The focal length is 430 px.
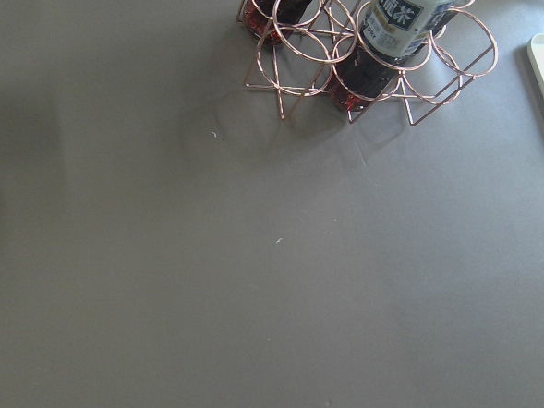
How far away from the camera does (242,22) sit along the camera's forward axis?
0.529m

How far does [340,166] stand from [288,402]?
0.862 feet

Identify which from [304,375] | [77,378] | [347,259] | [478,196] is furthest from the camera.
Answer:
[478,196]

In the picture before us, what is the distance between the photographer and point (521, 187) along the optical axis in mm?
587

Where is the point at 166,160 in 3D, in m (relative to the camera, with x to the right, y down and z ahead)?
(-0.110, -0.046, 0.446)

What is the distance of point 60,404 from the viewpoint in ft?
1.151

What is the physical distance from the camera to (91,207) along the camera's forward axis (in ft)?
1.340

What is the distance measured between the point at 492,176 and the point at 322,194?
0.253 metres

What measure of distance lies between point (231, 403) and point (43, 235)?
0.756 ft

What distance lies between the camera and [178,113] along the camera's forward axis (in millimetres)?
467

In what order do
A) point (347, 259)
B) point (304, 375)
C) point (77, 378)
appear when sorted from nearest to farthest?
point (77, 378)
point (304, 375)
point (347, 259)

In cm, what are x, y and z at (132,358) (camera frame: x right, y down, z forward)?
(-12.4, 13.8, 37.8)

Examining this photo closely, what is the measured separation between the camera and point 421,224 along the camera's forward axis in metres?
0.519

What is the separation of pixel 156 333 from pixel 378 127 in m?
0.357

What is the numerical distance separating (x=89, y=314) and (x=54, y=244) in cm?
7.2

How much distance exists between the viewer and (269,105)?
505 mm

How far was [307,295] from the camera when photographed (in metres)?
0.447

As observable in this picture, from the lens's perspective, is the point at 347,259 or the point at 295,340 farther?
the point at 347,259

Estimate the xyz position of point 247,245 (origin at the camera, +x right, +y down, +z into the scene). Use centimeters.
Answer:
(-2.6, 4.3, 44.4)

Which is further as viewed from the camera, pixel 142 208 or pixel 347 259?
pixel 347 259

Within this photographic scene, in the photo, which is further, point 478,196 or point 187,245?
point 478,196

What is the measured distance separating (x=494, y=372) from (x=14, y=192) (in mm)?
537

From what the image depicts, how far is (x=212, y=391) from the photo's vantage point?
39.0 cm
